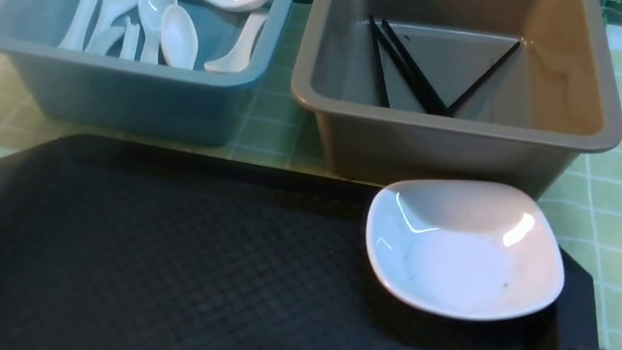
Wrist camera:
Measure pixel <412, 33> to pixel <90, 123>, straight line.
Options: 1.48 metres | 0.16 metres | 0.33 metres | 0.70 metres
Answer: 0.33 metres
From this vantage point, how far off is pixel <148, 327>?
Options: 0.96 metres | 0.47 metres
Answer: 0.47 metres
Can you tell how far pixel <376, 93> is from the camera?
Options: 0.67 metres | 0.34 metres | 0.94 metres | 0.48 metres
Answer: 0.67 metres
How much distance lies between pixel <376, 93> and pixel <148, 327>, point to point?
Options: 0.31 metres | 0.15 metres
Answer: 0.31 metres
Can you tell how far pixel <412, 33> is from the camera?
Options: 1.40 metres | 0.39 metres | 0.74 metres
Answer: 0.74 metres
Estimate depth: pixel <270, 160>.
Options: 0.28 metres | 0.60 metres
Answer: 0.60 metres
How far apart, point to point, are pixel <270, 160> and pixel <445, 343>?
Options: 0.21 metres | 0.15 metres
Answer: 0.21 metres
